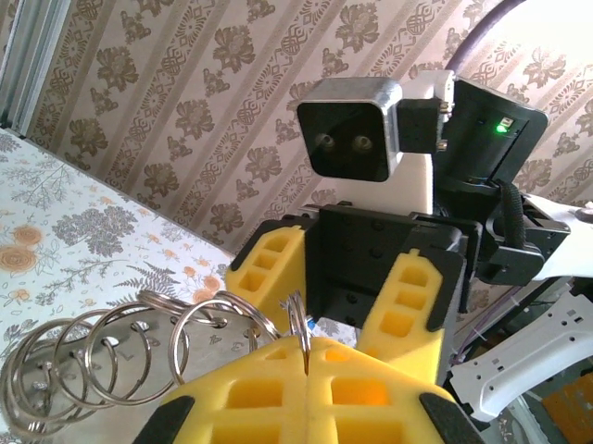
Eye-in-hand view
Estimate the camera's range to the spot at (382, 44). In cm, please.
roughly 56.2 cm
What is the depth value of the spot at (399, 364) in cm?
roughly 11.6 cm
What's the camera depth reading for the spot at (281, 154) in cm?
roughly 64.8 cm
Give me the range from the camera to the spot at (533, 45). In cm, please.
roughly 56.2 cm
What's the range from the camera to the spot at (576, 372) in cm?
roughly 305.5 cm
Depth to the spot at (327, 82), please. In cm, please.
roughly 16.1 cm
In this picture, how far from the camera is the spot at (255, 189) in cm?
roughly 68.2 cm
From the spot at (533, 45), how far is the spot at (255, 189) in cm?
roughly 51.4 cm
